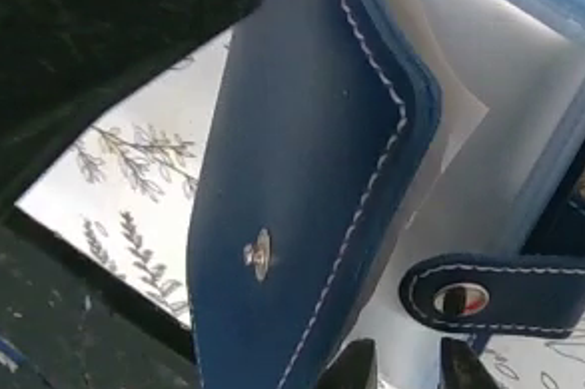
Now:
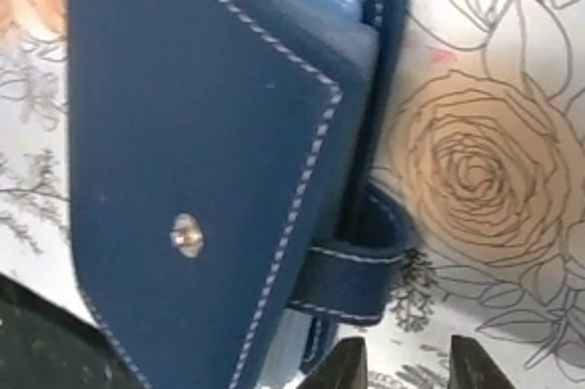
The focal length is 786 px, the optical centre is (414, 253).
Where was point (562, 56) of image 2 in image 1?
out of view
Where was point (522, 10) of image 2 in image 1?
out of view
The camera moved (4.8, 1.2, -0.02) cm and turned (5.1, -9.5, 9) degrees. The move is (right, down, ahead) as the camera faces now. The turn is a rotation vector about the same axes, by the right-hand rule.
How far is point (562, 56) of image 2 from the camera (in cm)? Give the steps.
In image 1: out of view, so can't triangulate
Depth ≈ 12.3 cm
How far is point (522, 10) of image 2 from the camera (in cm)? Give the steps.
In image 1: out of view, so can't triangulate
Depth ≈ 12.2 cm
